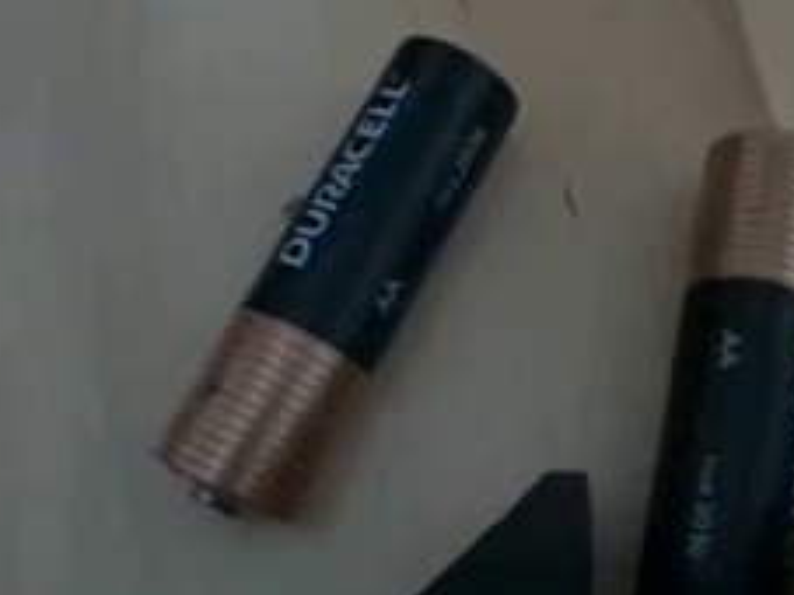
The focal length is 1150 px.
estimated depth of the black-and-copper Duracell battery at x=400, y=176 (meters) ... 0.11
